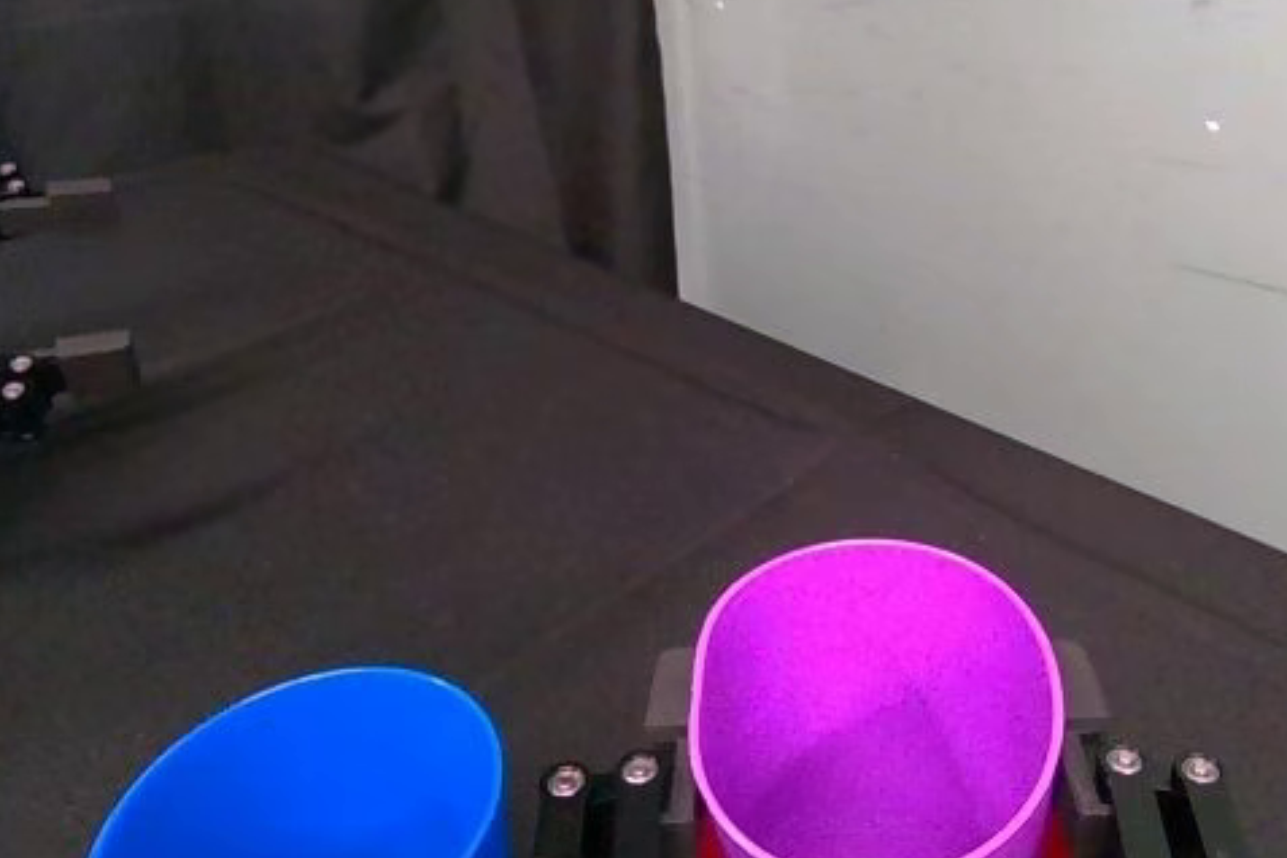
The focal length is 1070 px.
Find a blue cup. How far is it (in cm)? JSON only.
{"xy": [311, 843], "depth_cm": 20.9}
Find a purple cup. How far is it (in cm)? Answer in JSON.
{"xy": [875, 681], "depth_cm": 18.8}
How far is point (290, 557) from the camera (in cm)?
35.9
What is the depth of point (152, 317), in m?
0.525
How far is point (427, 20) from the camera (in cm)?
80.3
